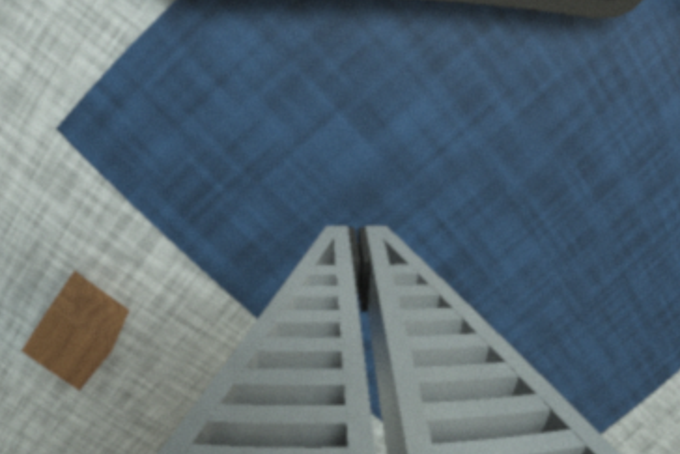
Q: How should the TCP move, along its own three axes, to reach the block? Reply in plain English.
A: Approximately 9.8 cm left, 5.4 cm down and 3.3 cm forward.
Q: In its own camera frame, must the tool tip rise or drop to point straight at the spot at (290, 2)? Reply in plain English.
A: Up in the wrist-cam view.
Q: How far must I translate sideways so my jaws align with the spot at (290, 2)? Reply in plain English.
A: 1.8 cm left, roughly.
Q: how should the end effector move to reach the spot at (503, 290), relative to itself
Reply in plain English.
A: Roughly 7.1 cm right, 6.2 cm down and 7.0 cm forward.
